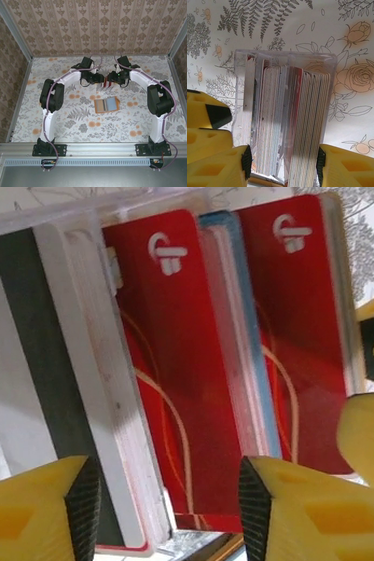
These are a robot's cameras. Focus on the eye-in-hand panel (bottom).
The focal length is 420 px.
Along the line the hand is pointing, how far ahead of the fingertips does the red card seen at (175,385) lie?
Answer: 0.026 m
